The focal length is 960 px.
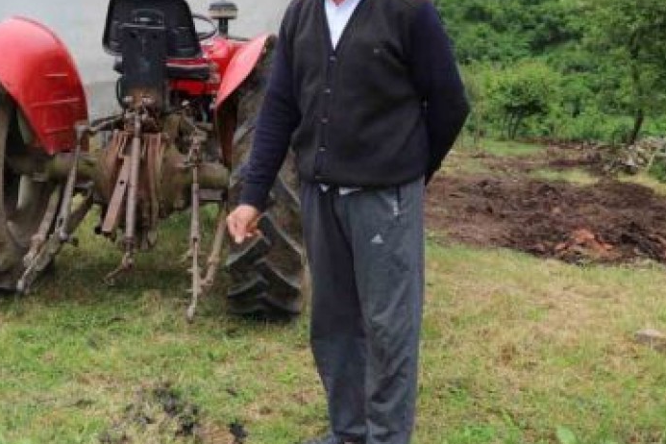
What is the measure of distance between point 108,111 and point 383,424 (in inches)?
270

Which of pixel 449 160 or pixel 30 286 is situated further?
pixel 449 160

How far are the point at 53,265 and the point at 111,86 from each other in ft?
14.2

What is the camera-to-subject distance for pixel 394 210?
9.58 ft

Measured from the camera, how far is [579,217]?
906 centimetres

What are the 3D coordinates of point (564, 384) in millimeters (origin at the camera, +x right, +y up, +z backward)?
(1015, -715, -4232)

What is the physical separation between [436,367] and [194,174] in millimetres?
1468

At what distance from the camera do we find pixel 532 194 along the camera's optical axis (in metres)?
10.6

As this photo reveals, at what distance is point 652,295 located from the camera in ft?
19.7

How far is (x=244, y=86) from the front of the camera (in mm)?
4686

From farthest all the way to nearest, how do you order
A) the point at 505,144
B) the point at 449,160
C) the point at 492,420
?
1. the point at 505,144
2. the point at 449,160
3. the point at 492,420

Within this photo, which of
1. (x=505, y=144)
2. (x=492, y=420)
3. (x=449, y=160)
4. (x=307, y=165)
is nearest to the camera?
(x=307, y=165)

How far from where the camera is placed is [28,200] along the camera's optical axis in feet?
17.2

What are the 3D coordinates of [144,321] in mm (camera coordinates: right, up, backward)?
(-915, -483, -4660)

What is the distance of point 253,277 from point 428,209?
492cm

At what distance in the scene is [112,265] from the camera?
5555 mm

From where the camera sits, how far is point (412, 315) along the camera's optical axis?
9.86 ft

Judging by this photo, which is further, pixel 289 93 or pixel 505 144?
pixel 505 144

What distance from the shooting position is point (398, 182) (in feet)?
9.49

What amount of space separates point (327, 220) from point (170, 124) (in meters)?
2.01

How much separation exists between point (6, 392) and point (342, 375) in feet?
4.71

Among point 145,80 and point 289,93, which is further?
point 145,80

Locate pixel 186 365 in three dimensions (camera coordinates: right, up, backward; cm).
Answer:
(-63, -62, -417)
